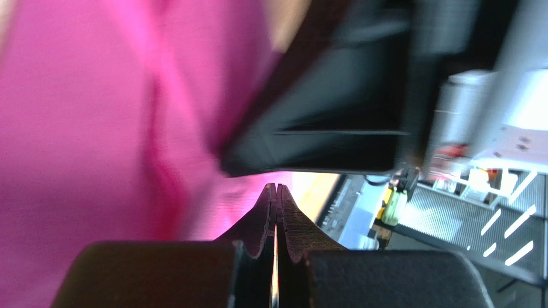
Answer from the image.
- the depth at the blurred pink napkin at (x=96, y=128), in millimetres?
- Roughly 84 millimetres from the viewpoint.
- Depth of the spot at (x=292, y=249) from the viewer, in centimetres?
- Around 7.0 centimetres.
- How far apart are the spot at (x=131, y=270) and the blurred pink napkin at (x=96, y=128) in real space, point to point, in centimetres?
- roughly 6.9 centimetres
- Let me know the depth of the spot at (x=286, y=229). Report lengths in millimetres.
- 86 millimetres, roughly.
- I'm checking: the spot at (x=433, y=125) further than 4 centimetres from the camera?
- yes
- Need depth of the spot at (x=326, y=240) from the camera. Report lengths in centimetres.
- It's 7.8 centimetres away.
